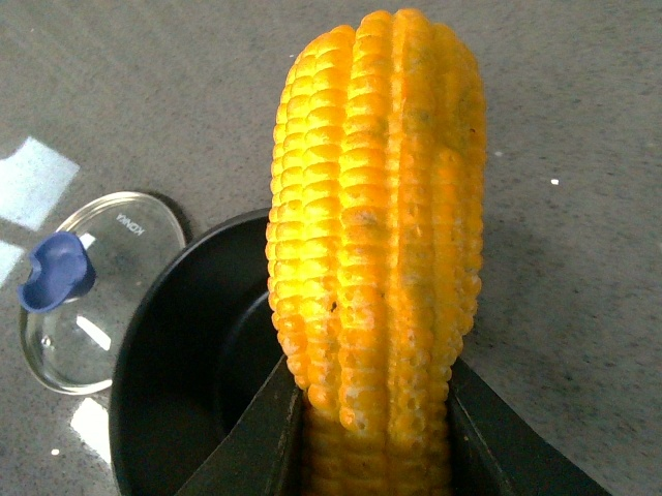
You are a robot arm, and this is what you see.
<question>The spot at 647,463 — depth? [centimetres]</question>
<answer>19.7 cm</answer>
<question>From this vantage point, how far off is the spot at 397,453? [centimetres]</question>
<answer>7.2 cm</answer>
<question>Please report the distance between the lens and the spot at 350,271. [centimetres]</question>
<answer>7.5 cm</answer>
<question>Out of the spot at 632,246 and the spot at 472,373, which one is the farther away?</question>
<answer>the spot at 632,246</answer>
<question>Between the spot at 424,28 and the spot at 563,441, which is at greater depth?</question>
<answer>the spot at 563,441</answer>
